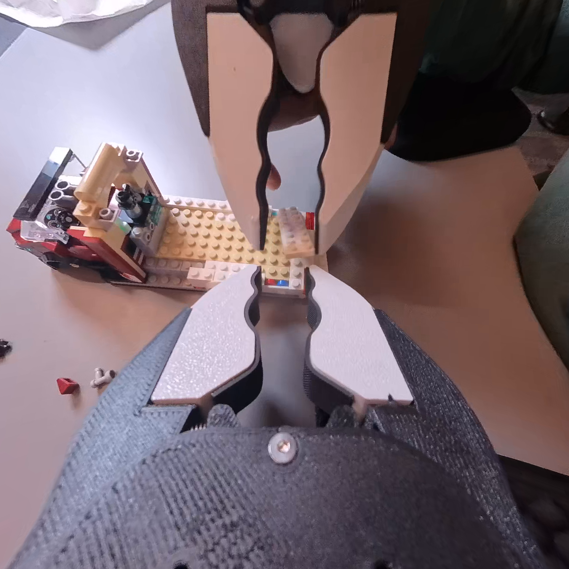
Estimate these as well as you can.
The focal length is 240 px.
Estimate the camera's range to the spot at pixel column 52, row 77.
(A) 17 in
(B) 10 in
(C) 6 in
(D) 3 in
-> (B)
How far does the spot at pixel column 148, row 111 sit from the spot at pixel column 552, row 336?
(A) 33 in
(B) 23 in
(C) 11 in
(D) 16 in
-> (D)
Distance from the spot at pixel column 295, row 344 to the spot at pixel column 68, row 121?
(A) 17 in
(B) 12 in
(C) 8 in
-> (B)
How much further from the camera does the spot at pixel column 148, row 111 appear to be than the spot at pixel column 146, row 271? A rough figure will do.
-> 3 in
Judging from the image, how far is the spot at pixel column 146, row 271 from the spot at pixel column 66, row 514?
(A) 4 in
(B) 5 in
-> (B)
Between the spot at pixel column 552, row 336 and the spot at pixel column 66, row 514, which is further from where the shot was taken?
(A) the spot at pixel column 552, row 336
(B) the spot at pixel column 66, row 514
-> (A)
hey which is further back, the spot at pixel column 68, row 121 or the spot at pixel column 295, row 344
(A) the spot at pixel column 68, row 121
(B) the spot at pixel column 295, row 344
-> (A)
